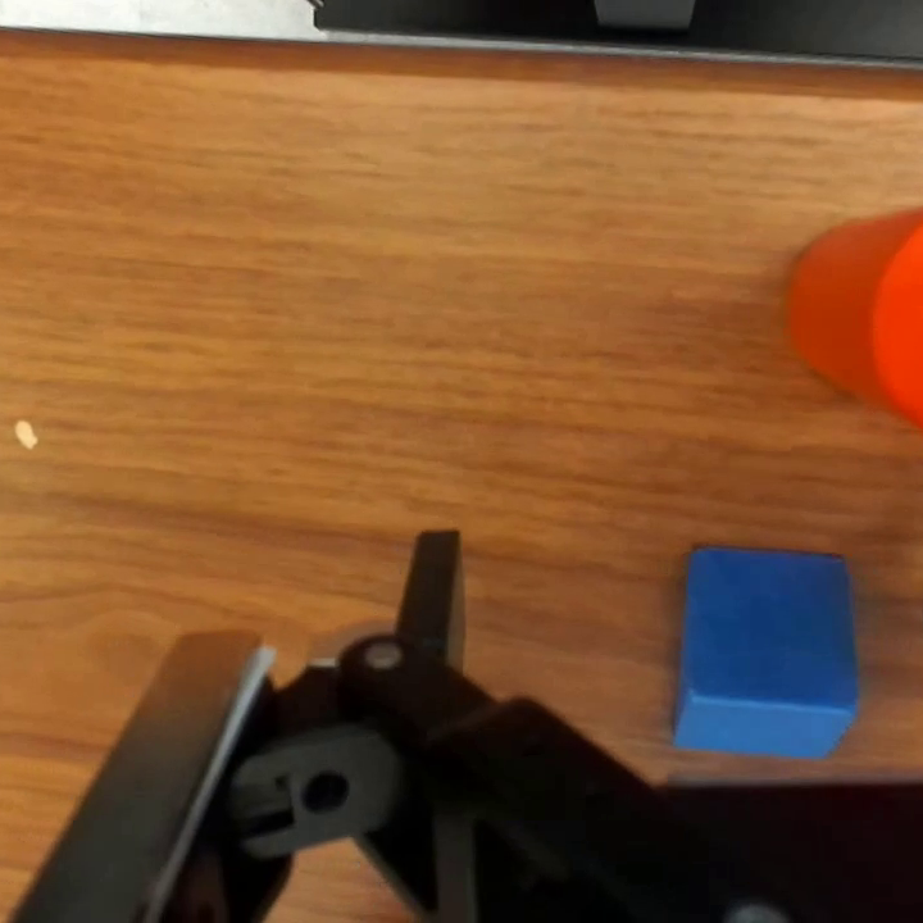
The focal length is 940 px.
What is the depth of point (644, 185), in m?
0.167
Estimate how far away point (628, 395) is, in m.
0.173
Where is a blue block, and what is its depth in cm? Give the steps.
Location: (764, 641)
Edge pixels: (763, 755), (779, 550)
Size in the image = sqrt((779 - 763)**2 + (755 - 550)**2) = 206 px
Actual size ~ 3.7 cm
Depth = focal length * actual size / size in the image = 940 * 3.7 / 206 = 16.9 cm
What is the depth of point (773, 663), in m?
0.161
